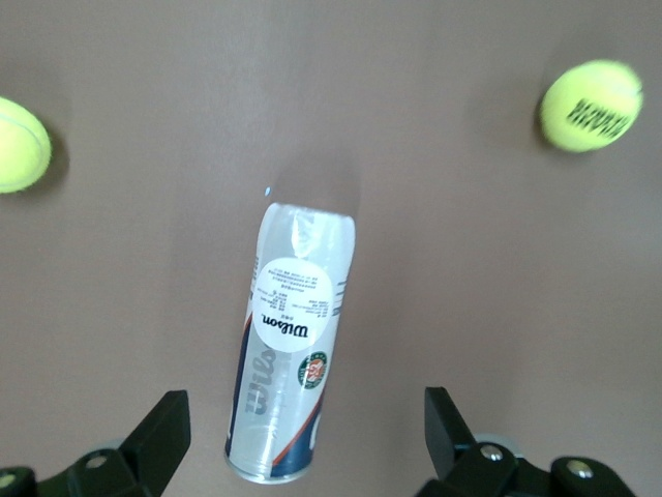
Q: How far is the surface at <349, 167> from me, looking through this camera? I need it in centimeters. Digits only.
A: 35
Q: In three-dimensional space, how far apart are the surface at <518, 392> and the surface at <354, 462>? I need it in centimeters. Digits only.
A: 18
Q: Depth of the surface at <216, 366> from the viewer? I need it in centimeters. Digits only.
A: 36
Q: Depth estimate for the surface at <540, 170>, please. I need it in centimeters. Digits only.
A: 37
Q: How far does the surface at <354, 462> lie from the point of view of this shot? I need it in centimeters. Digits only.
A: 39
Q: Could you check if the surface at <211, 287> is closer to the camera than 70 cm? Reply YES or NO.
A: YES
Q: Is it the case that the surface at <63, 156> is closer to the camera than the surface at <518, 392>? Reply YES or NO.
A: YES
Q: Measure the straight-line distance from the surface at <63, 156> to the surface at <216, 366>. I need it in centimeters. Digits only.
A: 22
